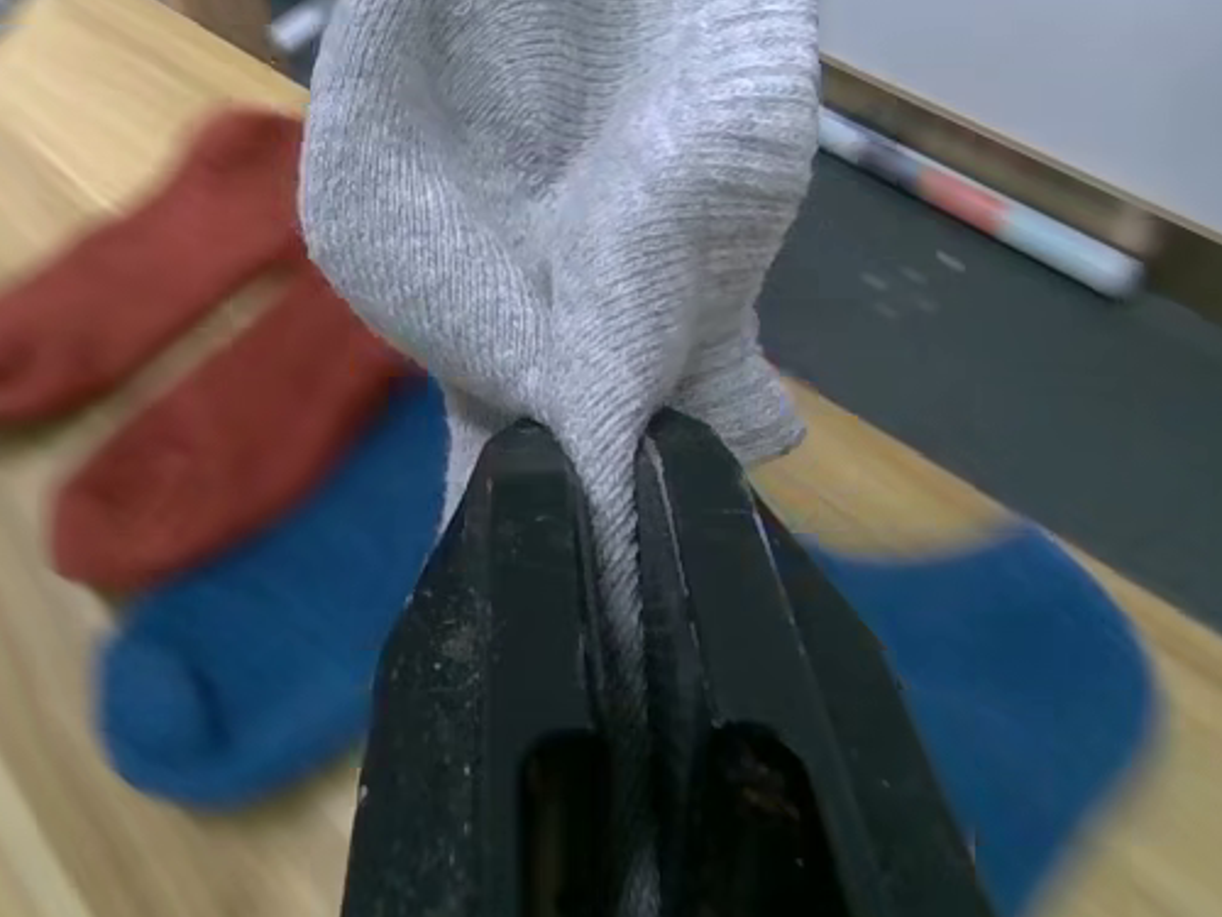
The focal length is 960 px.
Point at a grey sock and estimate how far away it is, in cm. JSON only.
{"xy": [563, 118], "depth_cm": 11.0}
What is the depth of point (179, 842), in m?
0.243
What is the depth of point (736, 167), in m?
0.096
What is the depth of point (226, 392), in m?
0.322
